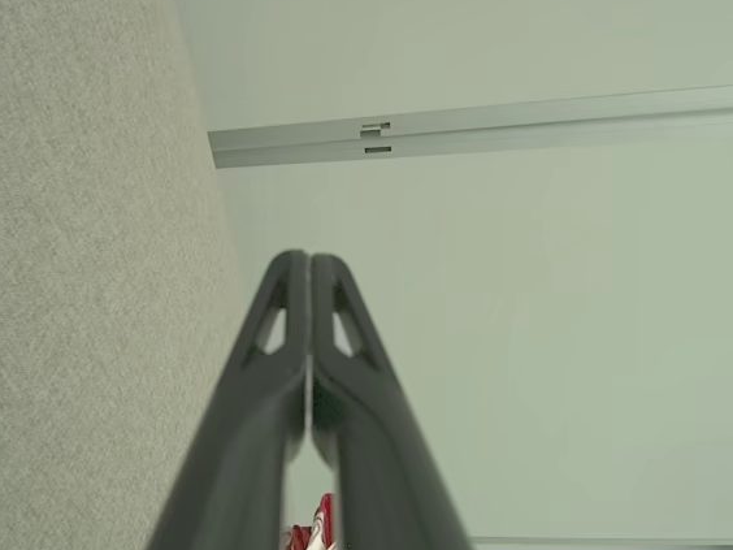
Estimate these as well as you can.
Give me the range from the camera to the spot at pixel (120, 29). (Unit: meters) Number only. 0.271
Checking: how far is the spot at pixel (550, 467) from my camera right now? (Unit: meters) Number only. 1.187
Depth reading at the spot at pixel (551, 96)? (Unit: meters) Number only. 0.754
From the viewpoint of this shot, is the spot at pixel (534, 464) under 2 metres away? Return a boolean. true
